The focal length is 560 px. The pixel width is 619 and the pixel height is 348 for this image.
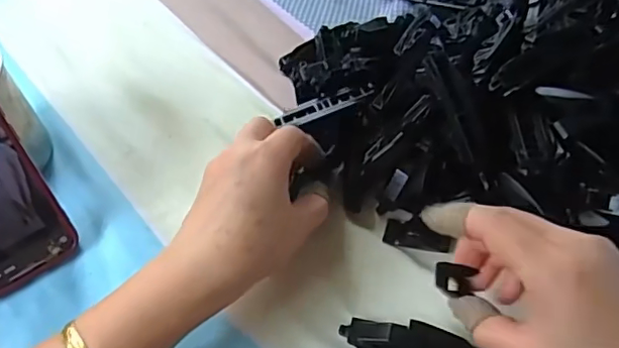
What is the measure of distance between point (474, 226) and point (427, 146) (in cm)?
10.6

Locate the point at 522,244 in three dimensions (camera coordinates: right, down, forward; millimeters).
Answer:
(97, 33, 264)

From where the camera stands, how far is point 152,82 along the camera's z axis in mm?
472

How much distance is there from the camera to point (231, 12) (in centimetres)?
51.8

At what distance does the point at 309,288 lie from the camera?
0.351 m

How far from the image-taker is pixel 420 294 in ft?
1.117

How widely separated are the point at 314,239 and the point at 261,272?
0.254 feet

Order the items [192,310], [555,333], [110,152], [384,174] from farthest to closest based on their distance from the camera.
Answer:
[110,152]
[384,174]
[192,310]
[555,333]

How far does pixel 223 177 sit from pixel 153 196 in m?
0.107

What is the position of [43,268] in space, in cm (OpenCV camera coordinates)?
(-17.6, 6.3, 36.3)

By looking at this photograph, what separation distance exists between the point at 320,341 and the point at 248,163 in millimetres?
114

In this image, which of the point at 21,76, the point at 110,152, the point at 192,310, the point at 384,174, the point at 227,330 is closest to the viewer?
the point at 192,310

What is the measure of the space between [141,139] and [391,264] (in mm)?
213

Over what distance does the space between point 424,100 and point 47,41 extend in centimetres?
34.3

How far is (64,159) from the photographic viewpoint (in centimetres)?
42.1

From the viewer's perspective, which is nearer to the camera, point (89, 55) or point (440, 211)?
point (440, 211)

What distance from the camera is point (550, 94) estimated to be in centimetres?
36.7

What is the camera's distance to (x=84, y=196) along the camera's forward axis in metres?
0.399

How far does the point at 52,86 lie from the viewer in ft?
1.525

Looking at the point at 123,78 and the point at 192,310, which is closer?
the point at 192,310

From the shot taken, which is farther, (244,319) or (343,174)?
(343,174)

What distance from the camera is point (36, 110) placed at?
442mm

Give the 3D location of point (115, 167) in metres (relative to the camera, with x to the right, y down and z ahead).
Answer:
(-0.145, -0.004, 0.412)
